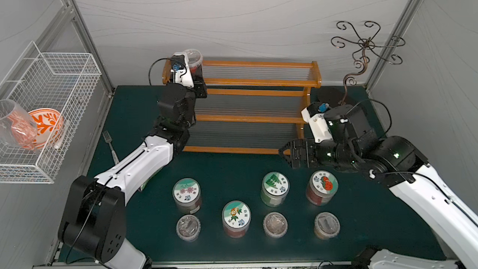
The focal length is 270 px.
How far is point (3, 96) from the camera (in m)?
0.659
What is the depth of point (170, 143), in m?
0.613
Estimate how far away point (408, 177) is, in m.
0.439
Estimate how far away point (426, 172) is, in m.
0.448
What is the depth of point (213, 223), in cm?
79.5
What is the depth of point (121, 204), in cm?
44.8
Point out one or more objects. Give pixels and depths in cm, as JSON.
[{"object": "clear glass cup", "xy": [4, 118], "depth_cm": 48.8}, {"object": "metal scroll hook stand", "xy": [367, 46], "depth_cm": 93.0}, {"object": "orange patterned bowl", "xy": [50, 122], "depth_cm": 69.2}, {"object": "white wire basket", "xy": [21, 134], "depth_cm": 56.7}]
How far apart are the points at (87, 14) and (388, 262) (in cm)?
117.7
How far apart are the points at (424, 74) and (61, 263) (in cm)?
130.0
